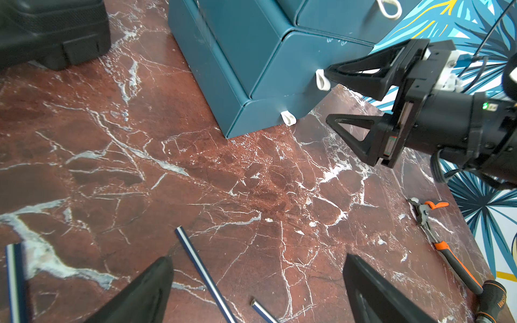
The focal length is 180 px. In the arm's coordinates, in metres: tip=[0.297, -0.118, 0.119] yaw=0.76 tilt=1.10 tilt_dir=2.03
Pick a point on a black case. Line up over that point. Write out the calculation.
Black case: at (56, 32)
Going straight down, the gripper lands at: (203, 270)
Offset right in the picture ≈ -0.167 m
Offset up in the picture ≈ 0.168 m
Picture right, in the arm's axes = (cos(yaw), sin(yaw)) = (cos(0.76), sin(0.76)) = (0.725, 0.689)
Picture up, in the arm's axes = (-sin(yaw), cos(yaw)) = (-0.689, 0.725)
Move = offset right × picture right + offset up × picture up = -0.167 × (0.725, 0.689) + 0.168 × (-0.689, 0.725) = (-0.237, 0.007) m
Target = tip + move = (0.297, -0.118) + (-0.237, 0.007) = (0.060, -0.111) m
Distance to move = √((-0.237)² + 0.007²) = 0.237 m
Lined up before the move (within 0.02 m)? 0.237 ≥ 0.02, so no
